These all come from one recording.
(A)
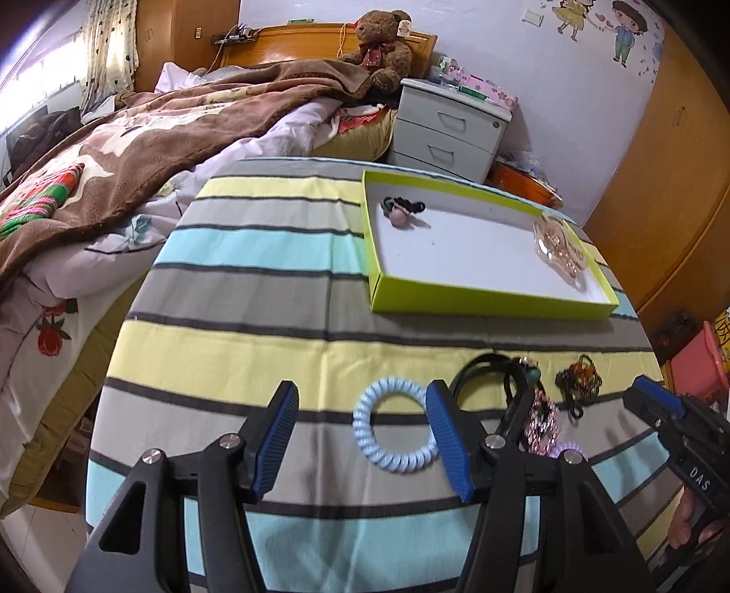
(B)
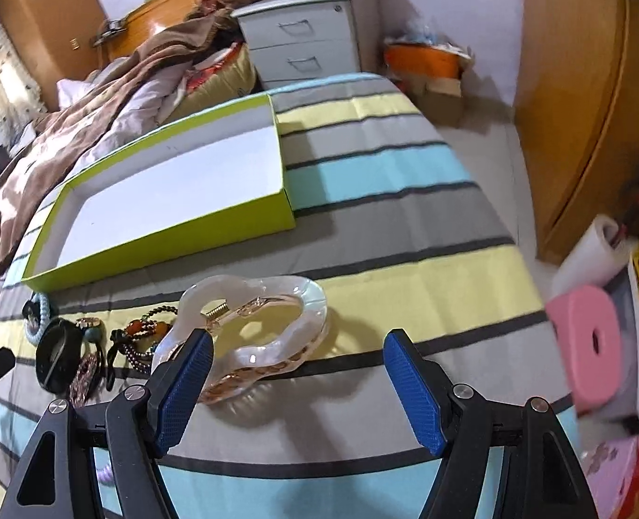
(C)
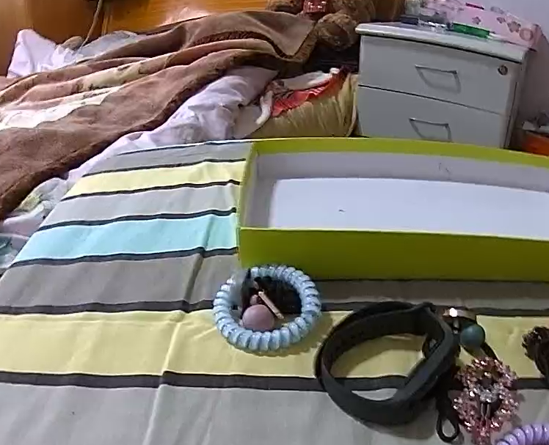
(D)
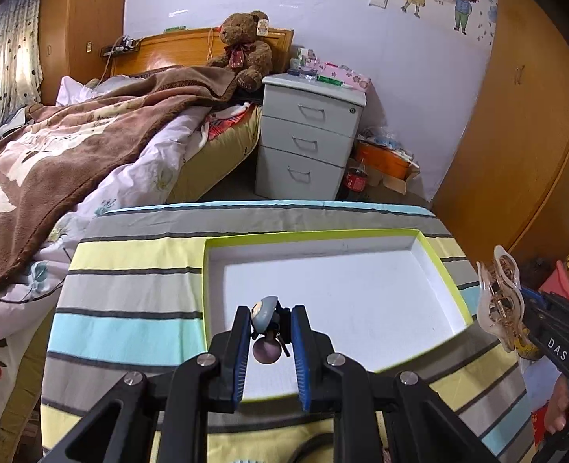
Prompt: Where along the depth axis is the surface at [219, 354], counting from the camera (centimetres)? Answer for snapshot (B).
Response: 14.5cm

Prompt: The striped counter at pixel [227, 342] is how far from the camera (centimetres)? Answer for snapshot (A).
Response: 15.9cm

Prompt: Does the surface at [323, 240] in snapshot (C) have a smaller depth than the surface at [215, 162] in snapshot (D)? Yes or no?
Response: Yes

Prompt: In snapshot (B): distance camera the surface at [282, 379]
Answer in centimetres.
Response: 13.4cm

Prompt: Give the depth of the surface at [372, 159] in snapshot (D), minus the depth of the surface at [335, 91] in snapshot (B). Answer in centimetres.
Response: 82.4cm

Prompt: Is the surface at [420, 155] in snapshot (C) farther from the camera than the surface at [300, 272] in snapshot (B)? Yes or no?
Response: Yes

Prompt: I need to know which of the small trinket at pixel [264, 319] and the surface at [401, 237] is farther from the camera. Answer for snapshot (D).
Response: The surface at [401, 237]

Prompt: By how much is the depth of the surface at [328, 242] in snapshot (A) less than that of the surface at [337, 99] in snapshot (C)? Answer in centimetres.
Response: 90.1cm

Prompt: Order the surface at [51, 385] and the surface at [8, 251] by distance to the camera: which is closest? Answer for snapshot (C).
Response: The surface at [51, 385]

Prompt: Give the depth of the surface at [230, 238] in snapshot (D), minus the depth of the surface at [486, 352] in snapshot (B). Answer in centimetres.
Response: 11.0cm

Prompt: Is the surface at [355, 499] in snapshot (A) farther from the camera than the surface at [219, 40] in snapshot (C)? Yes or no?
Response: No

